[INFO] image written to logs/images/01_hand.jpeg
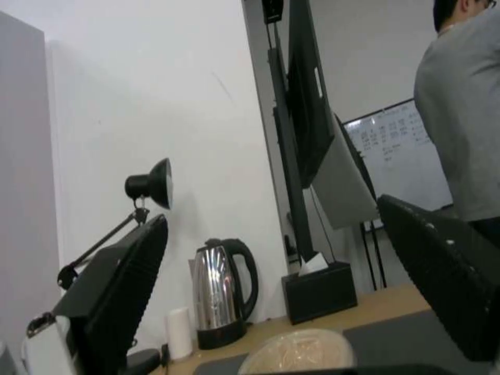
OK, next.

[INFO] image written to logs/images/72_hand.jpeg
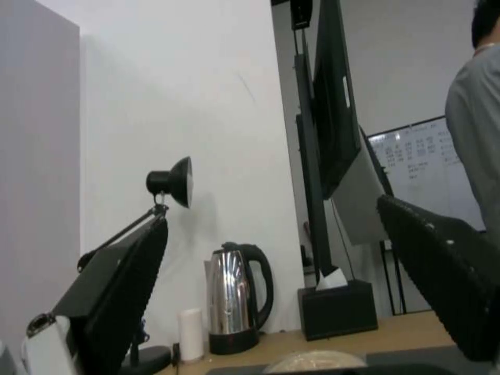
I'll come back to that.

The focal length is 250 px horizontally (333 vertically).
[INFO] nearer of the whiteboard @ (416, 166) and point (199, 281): point (199, 281)
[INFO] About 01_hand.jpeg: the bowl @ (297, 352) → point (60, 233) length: 101.2 cm
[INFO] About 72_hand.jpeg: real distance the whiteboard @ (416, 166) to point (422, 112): 65.7 cm
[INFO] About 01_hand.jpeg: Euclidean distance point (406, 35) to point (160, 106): 319.8 cm
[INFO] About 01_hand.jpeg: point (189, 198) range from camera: 92.9 cm
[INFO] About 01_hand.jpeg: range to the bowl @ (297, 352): 40.5 cm
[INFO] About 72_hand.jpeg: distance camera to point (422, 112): 280.8 cm
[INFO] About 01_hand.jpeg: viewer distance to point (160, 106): 98.3 cm
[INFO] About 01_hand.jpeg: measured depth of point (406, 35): 296.1 cm
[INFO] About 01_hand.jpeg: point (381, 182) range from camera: 259.8 cm
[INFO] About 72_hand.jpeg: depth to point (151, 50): 105.2 cm
